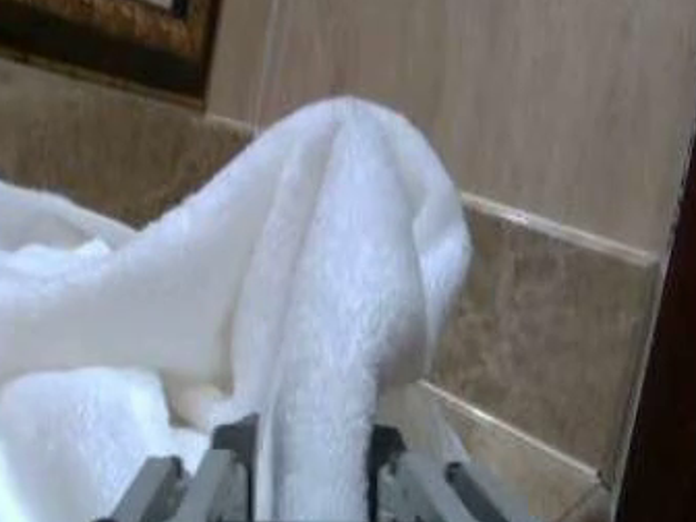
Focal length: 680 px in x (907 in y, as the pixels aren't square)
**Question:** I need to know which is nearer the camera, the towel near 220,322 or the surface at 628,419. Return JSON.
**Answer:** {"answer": "towel near 220,322"}

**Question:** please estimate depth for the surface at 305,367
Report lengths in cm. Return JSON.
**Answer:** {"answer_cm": 18.9}

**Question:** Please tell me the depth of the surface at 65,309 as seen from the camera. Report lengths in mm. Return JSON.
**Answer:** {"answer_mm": 229}

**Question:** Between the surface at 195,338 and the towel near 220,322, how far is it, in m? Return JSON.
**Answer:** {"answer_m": 0.010}

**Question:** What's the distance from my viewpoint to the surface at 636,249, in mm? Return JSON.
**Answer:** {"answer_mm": 475}

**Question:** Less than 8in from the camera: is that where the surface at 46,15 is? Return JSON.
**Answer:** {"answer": false}

